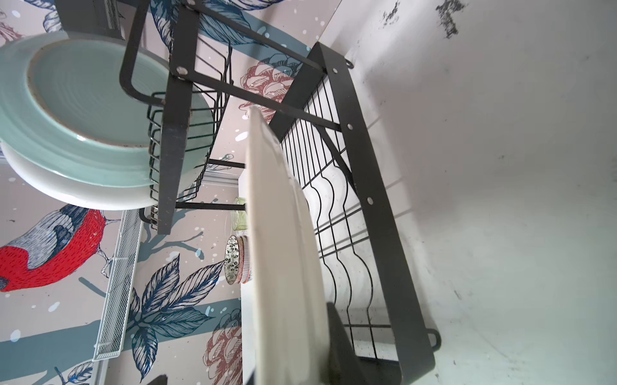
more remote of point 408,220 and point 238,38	point 238,38
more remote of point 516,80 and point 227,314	point 227,314
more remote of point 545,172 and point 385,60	point 385,60
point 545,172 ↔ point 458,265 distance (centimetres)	10
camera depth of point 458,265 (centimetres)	20
